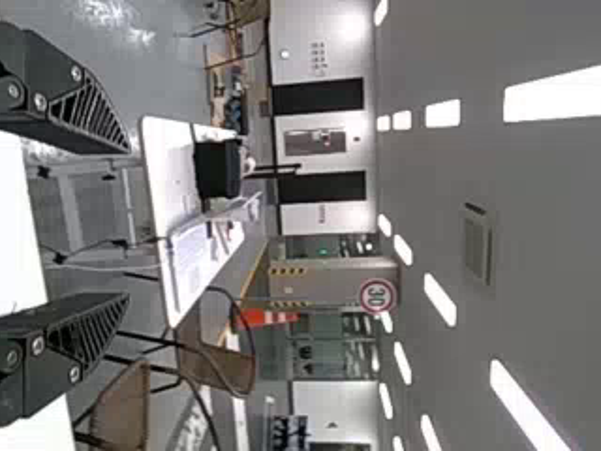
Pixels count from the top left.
### Looking at the picture, what's the actual width of the round sign?
0.45 m

